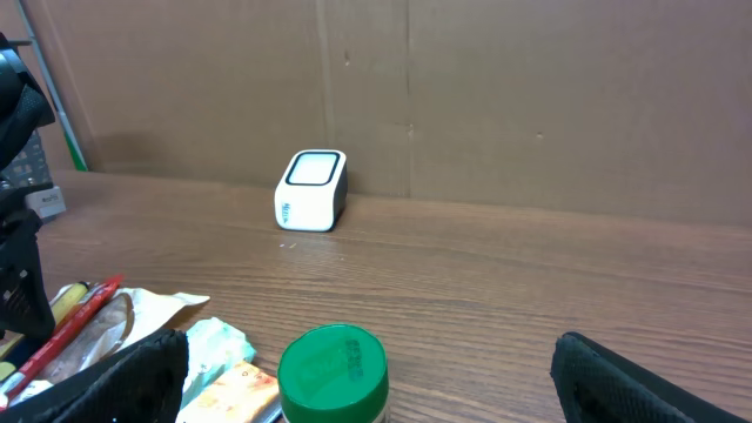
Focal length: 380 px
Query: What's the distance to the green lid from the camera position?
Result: It's roughly 8.7 in from the lens.
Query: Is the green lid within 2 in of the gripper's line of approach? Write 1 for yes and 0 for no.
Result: 0
